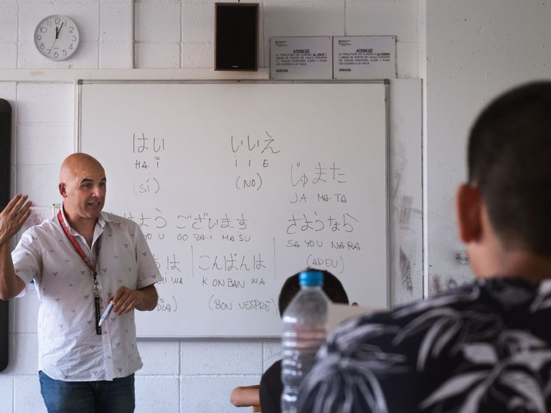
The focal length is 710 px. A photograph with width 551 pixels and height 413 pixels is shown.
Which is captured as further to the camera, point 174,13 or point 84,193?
point 174,13

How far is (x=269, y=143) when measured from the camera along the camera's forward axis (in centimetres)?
381

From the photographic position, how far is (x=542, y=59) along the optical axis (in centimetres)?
378

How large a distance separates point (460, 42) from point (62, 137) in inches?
86.8

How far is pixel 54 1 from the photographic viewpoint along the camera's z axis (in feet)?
12.8

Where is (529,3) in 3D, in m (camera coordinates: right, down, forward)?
(1.34, -1.08, 3.79)

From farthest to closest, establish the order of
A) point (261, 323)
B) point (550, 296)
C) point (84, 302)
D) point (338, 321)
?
point (261, 323)
point (84, 302)
point (338, 321)
point (550, 296)

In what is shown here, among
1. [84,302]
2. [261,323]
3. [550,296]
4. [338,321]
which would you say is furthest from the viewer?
[261,323]

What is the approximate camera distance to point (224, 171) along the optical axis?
3810 mm

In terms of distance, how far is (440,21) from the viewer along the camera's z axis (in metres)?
3.79

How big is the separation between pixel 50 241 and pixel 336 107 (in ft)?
5.65

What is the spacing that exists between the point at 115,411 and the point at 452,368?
2.29 metres

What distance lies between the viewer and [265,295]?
3.76 metres

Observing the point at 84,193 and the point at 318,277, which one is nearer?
the point at 318,277

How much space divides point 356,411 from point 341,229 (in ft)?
9.99

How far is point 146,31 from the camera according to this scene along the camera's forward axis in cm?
392

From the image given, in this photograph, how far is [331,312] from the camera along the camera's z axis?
3.52ft

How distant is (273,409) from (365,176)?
2.22 meters

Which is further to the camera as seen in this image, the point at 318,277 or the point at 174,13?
the point at 174,13

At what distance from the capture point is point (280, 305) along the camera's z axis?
2079mm

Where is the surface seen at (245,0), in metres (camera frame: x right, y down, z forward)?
(-0.17, -1.15, 3.95)

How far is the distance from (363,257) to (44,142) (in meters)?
1.83

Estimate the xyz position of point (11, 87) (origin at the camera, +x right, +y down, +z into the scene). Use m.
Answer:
(-1.45, -0.65, 3.87)
